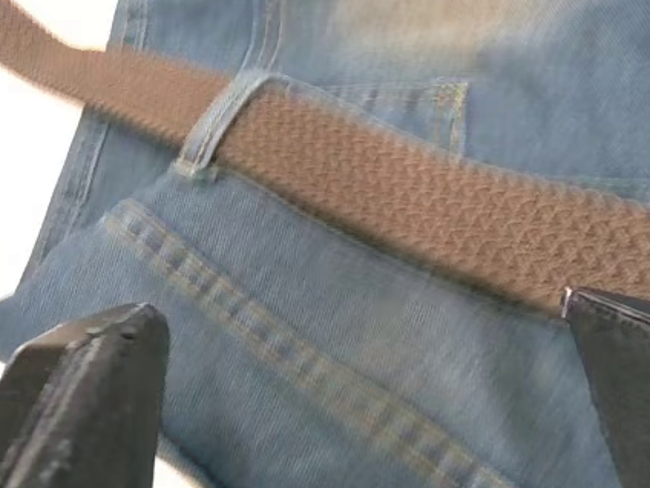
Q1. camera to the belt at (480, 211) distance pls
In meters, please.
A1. 0.151 m

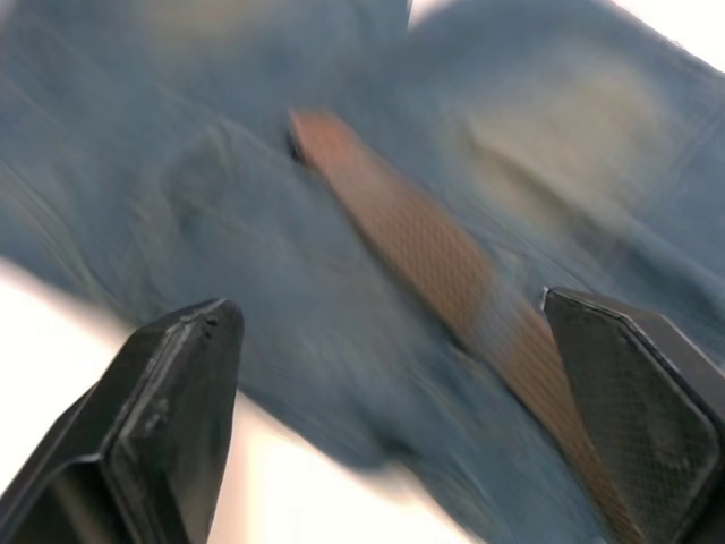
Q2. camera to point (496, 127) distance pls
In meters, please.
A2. 0.246 m

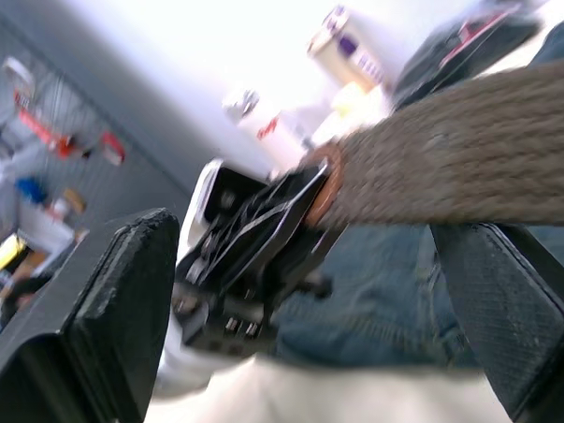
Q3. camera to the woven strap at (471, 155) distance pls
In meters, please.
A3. 0.068 m

